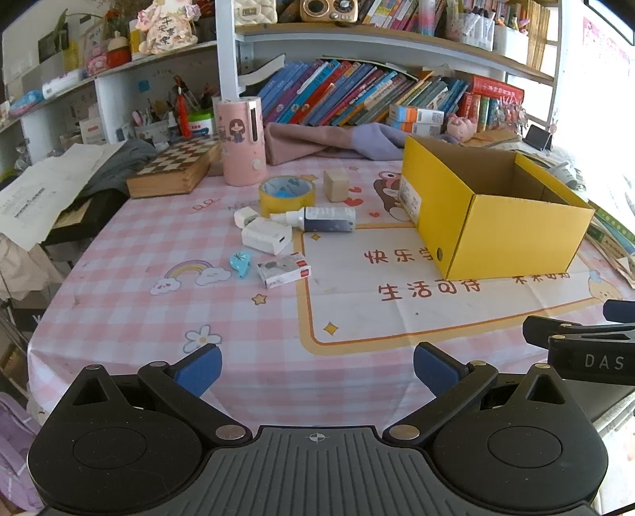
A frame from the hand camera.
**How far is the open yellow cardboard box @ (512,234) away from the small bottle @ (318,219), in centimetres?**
~25.2cm

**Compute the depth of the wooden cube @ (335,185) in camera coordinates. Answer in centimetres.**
Depth: 46.1cm.

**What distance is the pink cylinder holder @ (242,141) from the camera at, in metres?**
Depth: 0.474m.

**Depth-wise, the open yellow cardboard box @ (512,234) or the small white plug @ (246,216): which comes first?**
The open yellow cardboard box is closer.

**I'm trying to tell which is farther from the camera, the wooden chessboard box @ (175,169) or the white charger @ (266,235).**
It would be the wooden chessboard box.

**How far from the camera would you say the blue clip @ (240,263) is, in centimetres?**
About 34.5cm.

